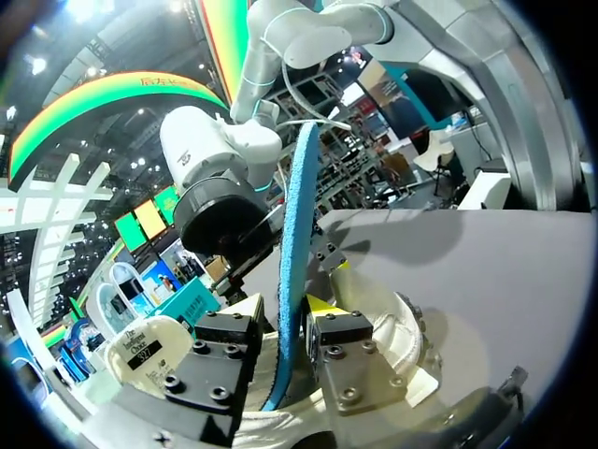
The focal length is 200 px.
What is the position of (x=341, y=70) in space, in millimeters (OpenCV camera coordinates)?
(1254, -3879, 3802)

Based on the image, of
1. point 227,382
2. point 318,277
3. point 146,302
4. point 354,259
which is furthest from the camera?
point 146,302

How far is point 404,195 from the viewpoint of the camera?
8.056 feet

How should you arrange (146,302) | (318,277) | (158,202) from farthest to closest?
1. (158,202)
2. (146,302)
3. (318,277)

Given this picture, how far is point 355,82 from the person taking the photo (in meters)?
3.79

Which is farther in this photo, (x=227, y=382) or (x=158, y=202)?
(x=158, y=202)

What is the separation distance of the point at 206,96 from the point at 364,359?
5604 millimetres

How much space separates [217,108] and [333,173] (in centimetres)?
373.7

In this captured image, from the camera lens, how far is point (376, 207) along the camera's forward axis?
2.62m

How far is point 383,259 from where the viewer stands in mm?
308

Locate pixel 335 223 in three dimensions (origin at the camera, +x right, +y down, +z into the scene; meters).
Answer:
(0.158, -0.002, 0.705)

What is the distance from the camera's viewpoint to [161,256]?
15.682 ft

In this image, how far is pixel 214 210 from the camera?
14.3 centimetres

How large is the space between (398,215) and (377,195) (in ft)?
8.10

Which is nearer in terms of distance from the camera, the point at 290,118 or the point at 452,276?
the point at 452,276

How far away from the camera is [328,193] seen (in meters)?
2.36

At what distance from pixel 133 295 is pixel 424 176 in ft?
22.10

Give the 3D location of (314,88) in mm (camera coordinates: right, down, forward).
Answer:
(301, -1825, 2213)

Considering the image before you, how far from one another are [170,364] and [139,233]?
648.4 cm

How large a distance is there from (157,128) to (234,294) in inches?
225.60

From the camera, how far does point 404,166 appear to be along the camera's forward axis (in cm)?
284.8

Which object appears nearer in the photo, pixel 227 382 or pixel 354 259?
pixel 227 382

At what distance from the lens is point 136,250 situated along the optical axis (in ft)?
15.18
